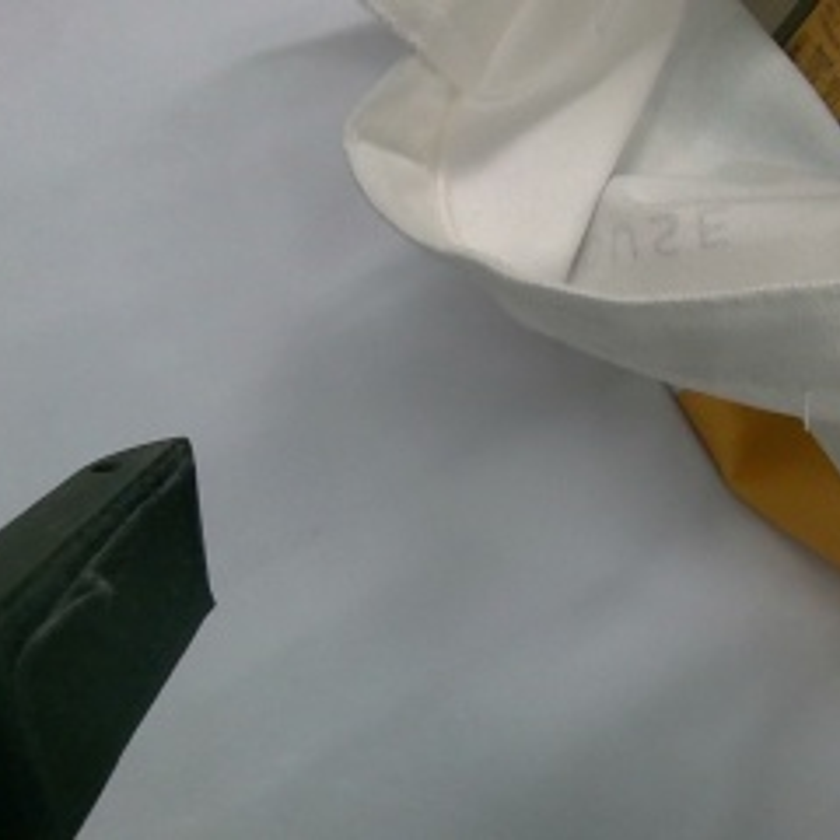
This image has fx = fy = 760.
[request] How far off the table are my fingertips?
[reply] The drop is 78 mm.
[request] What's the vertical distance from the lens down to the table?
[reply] It's 181 mm up.
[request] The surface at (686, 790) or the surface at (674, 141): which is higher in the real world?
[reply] The surface at (674, 141) is higher.
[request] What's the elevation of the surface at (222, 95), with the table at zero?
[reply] It's 0 mm up.
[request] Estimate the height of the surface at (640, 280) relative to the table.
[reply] It's 46 mm up.
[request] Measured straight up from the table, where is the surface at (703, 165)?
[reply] It's 42 mm up.
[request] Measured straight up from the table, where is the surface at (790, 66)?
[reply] It's 54 mm up.
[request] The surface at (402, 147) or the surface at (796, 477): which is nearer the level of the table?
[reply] The surface at (796, 477) is lower.
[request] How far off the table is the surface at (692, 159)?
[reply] Its height is 41 mm.
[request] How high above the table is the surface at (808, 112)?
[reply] It's 53 mm up.
